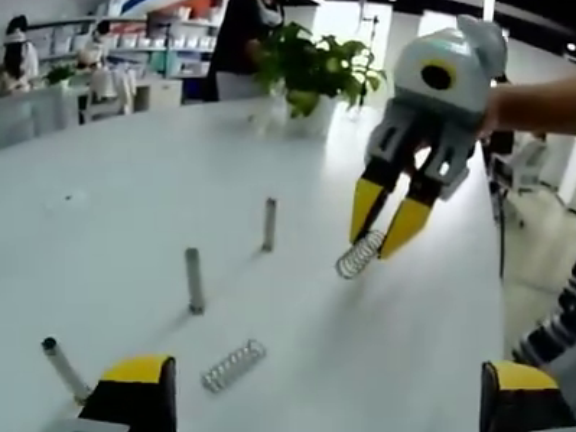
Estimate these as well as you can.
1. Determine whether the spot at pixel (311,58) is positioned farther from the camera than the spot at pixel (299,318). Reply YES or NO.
YES
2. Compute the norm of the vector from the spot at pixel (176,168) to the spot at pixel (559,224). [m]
4.04 metres
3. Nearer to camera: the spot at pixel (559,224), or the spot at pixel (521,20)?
the spot at pixel (559,224)
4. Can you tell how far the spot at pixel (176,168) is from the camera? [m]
0.54 metres
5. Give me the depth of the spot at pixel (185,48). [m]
4.52 metres
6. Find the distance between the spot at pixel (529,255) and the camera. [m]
1.96 metres
